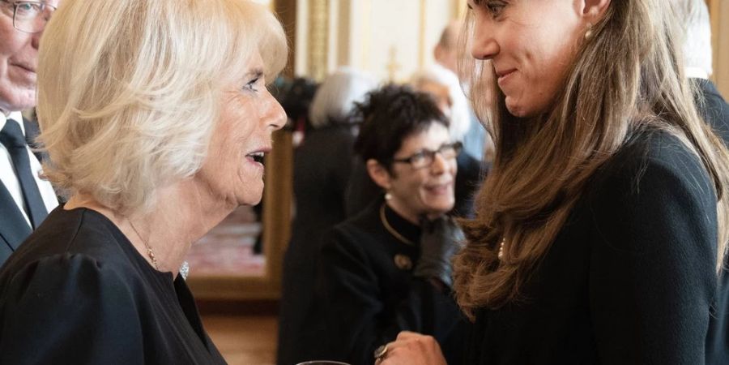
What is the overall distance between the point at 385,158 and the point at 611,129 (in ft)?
5.31

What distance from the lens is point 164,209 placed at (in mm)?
1625

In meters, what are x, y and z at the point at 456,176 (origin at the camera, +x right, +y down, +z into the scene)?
(0.34, -0.02, 3.46)

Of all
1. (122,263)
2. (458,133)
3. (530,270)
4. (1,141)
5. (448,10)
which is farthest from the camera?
(448,10)

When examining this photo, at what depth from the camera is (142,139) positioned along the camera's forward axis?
60.6 inches

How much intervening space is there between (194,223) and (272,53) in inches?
15.7

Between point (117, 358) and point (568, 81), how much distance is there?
91 centimetres

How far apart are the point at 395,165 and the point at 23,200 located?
1.25 m

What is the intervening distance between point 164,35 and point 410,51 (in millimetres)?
6101

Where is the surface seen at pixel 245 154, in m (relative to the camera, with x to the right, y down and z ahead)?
(-0.22, -0.05, 1.72)

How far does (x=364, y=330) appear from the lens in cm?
283

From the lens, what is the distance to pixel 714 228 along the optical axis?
1.56 metres

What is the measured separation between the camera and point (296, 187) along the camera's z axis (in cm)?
478

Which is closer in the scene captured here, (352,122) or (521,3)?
(521,3)

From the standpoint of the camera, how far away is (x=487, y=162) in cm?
342

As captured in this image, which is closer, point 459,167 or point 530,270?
point 530,270

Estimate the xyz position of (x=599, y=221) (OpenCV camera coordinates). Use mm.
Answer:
(389, 65, 1562)

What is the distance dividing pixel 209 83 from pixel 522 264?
0.65 meters

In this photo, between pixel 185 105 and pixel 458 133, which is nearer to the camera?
pixel 185 105

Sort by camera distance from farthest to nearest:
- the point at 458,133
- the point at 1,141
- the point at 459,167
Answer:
1. the point at 458,133
2. the point at 459,167
3. the point at 1,141

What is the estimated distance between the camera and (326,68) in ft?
25.0

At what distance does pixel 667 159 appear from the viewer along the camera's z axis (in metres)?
1.53

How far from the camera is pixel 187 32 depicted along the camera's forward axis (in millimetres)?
1603
